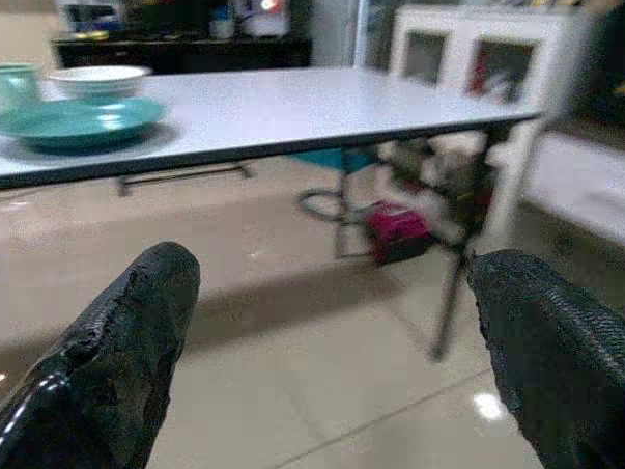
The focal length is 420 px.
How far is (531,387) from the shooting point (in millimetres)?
77

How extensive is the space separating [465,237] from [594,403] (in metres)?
0.871

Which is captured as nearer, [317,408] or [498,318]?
[498,318]

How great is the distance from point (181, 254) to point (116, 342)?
0.033 meters

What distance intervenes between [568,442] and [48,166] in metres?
0.533

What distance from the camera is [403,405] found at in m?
0.952

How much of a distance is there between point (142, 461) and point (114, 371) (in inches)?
0.82

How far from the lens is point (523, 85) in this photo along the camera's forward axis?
1163mm

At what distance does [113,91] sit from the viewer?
653 millimetres

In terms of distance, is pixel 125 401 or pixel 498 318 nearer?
pixel 125 401

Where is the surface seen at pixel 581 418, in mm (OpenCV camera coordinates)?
(41, 28, 64)

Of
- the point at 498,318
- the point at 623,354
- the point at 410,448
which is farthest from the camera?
the point at 410,448

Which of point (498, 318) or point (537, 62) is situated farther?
point (537, 62)

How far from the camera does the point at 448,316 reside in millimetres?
994

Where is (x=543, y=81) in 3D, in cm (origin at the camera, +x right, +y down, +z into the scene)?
(58.9, -39.0, 107.2)

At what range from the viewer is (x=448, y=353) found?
3.581 feet

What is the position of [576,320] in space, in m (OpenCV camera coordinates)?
(0.042, 0.014, 0.067)

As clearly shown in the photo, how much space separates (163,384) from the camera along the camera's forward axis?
0.079m

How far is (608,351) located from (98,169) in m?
0.527

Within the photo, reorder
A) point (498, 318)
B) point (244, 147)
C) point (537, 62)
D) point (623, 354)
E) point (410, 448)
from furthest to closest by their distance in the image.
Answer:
point (537, 62) > point (410, 448) > point (244, 147) > point (498, 318) > point (623, 354)

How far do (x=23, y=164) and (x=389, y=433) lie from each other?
0.820 m

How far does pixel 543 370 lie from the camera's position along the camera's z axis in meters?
0.073

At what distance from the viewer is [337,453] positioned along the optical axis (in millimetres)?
855
